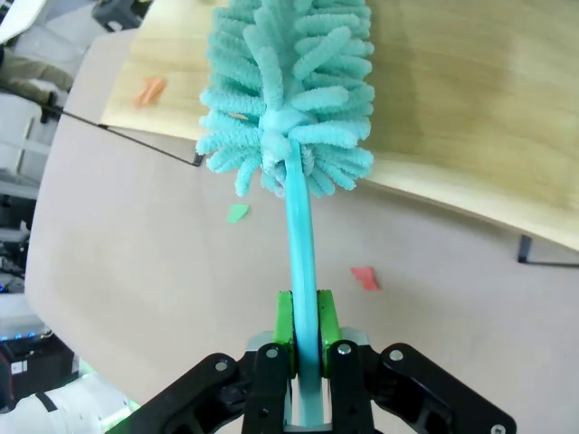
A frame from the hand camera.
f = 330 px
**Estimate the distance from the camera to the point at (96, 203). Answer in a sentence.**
The z-distance from the camera to the point at (96, 203) is 47 cm.

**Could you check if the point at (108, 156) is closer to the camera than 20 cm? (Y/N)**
N

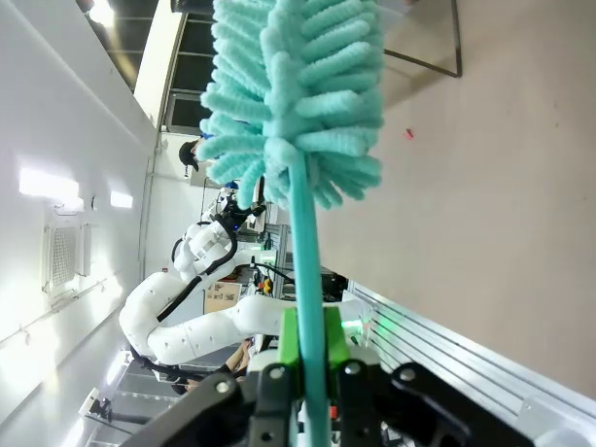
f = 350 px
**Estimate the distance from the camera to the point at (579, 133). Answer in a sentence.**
The z-distance from the camera to the point at (579, 133) is 26 cm.

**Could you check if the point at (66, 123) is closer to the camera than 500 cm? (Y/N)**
Y

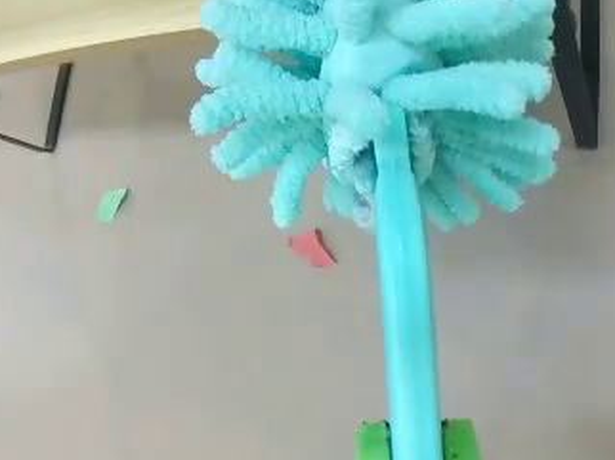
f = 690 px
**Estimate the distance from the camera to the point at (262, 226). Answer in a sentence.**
The z-distance from the camera to the point at (262, 226) is 43 cm.

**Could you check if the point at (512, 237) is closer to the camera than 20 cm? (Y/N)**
N

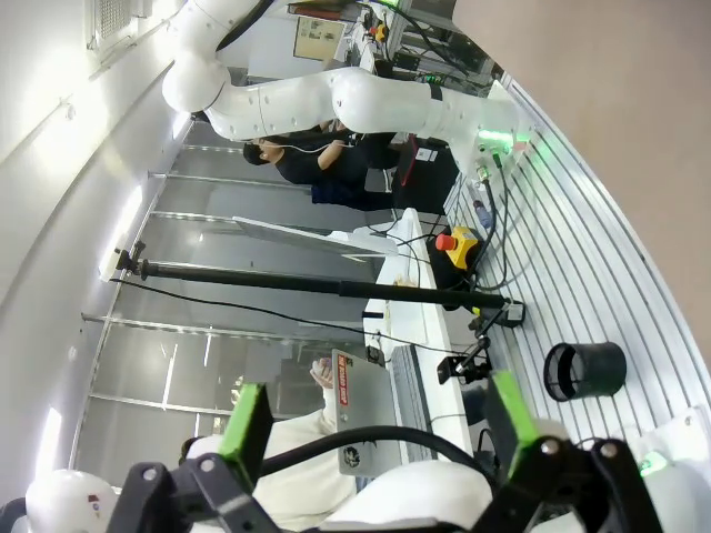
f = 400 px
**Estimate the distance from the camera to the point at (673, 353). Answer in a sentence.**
The z-distance from the camera to the point at (673, 353) is 38 cm.

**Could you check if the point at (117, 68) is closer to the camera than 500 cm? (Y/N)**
Y

